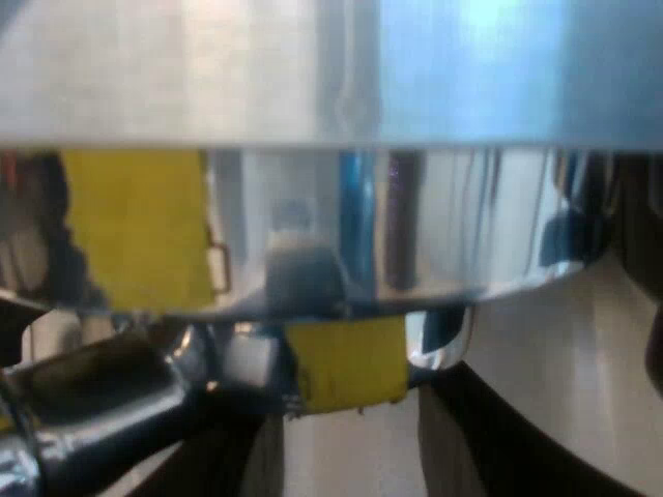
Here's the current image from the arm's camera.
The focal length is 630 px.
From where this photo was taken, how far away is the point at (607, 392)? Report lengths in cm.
approx. 16.5 cm
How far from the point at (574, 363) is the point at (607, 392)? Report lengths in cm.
approx. 1.2 cm
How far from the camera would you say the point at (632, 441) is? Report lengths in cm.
approx. 16.5 cm
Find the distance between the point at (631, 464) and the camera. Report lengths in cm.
approx. 16.6 cm
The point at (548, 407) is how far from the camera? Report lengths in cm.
approx. 16.6 cm
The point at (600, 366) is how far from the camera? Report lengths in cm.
approx. 16.4 cm
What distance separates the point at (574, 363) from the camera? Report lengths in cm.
approx. 16.4 cm
